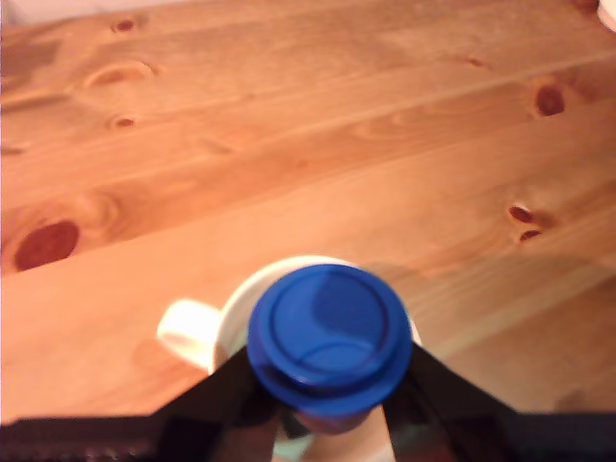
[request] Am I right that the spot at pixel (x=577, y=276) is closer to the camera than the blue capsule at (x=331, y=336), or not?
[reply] No
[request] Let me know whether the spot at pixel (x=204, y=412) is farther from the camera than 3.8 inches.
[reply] No
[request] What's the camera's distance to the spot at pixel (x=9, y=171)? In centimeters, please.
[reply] ~28.3 centimeters
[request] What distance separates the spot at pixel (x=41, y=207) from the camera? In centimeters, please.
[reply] ~27.2 centimeters
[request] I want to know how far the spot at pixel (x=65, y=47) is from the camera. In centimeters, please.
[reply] ~34.9 centimeters
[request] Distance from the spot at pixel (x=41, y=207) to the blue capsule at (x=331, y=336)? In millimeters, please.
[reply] ~252 millimeters
